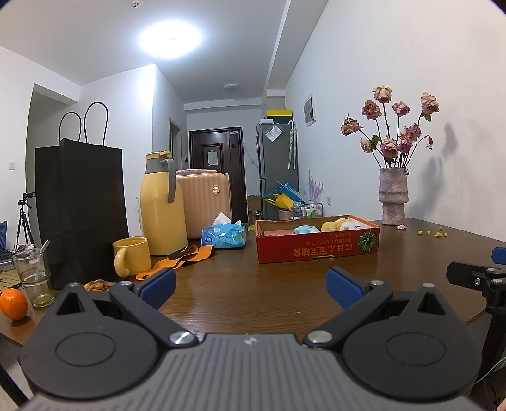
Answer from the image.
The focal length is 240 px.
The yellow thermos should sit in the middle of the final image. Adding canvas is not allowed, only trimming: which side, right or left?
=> right
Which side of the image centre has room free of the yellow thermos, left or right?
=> right
